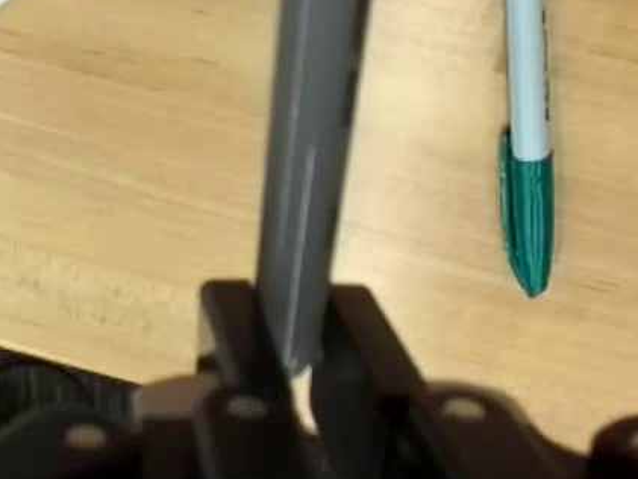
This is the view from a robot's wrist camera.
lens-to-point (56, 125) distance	0.345 m.
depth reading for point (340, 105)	0.140 m.
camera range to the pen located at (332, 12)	0.132 m.
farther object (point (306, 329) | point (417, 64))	Point (417, 64).
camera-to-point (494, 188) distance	0.357 m.
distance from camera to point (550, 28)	0.327 m.
